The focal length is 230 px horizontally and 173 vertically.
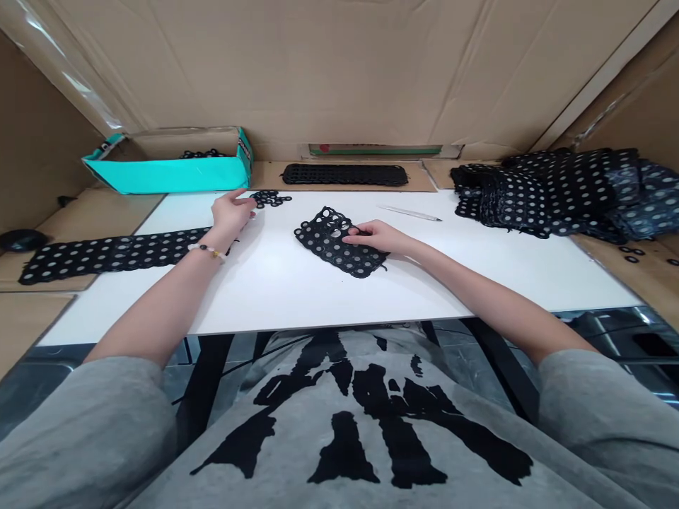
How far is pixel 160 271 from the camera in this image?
0.38 metres

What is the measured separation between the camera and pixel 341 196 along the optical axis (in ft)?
1.76

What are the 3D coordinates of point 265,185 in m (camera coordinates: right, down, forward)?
(-0.181, -0.228, 0.559)

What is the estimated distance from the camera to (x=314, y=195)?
0.54 meters

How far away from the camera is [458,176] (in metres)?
0.60

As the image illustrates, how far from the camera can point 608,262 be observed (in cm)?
41.8

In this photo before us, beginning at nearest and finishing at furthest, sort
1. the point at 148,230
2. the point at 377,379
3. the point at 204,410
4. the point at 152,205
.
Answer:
1. the point at 377,379
2. the point at 204,410
3. the point at 148,230
4. the point at 152,205

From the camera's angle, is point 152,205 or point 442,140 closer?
point 152,205

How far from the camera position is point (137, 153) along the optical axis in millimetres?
563

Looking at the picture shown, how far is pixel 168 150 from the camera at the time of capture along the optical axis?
0.57m

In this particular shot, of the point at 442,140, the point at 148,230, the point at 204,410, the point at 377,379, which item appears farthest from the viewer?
the point at 442,140

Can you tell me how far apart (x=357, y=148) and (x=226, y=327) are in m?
0.68

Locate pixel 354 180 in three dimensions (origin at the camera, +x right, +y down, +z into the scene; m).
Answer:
(0.037, -0.247, 0.564)

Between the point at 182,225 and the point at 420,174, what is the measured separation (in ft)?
1.96

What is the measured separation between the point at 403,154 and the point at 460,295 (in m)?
0.62

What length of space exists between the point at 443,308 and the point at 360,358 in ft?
0.52

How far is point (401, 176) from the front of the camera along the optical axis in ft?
1.92

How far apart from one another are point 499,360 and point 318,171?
2.131 feet

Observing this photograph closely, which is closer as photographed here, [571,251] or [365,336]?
[365,336]

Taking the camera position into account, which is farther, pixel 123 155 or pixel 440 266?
pixel 123 155

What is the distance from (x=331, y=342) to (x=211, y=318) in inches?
7.44

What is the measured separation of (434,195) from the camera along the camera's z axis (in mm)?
561

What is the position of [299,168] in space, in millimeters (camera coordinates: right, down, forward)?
(-104, -298, 591)
